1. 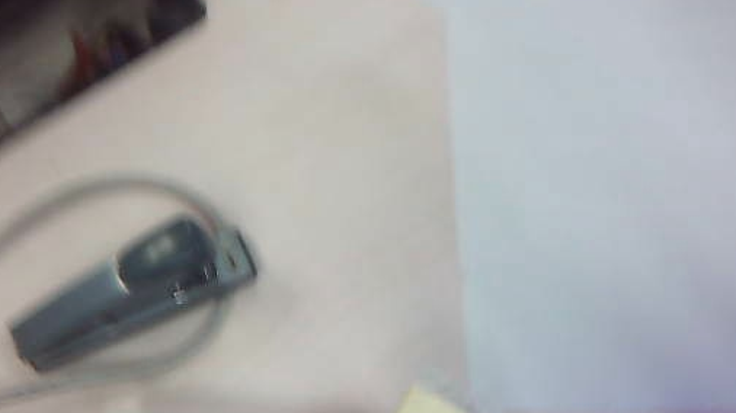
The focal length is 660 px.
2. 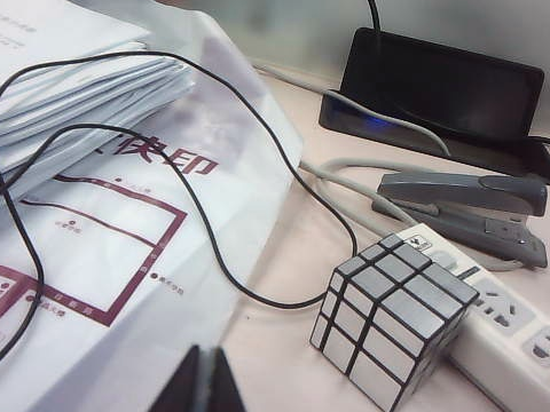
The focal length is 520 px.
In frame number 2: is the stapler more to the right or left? right
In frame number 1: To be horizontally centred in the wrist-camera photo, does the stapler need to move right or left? right
